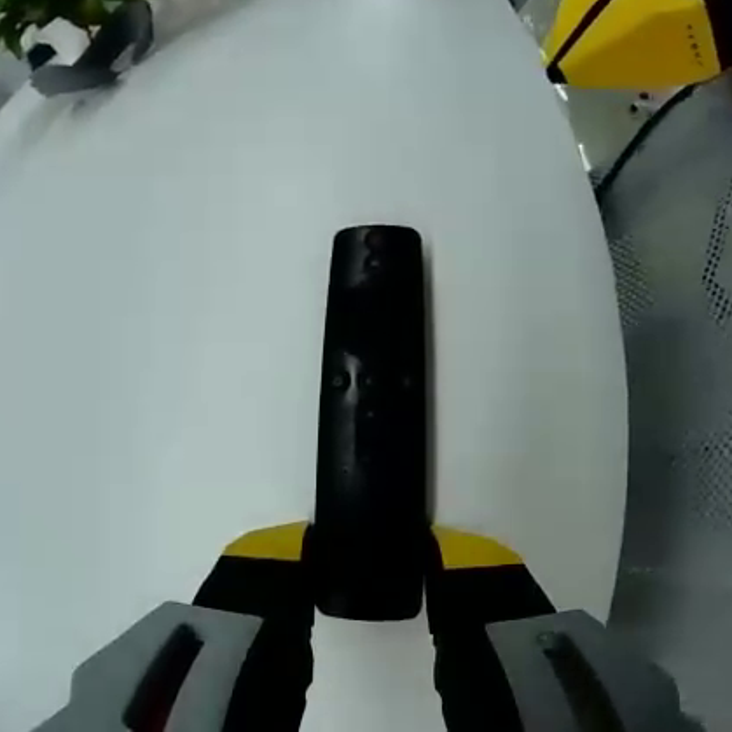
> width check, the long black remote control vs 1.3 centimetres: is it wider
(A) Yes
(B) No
(A) Yes
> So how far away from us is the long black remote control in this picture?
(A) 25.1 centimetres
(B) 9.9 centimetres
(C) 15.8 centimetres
(B) 9.9 centimetres
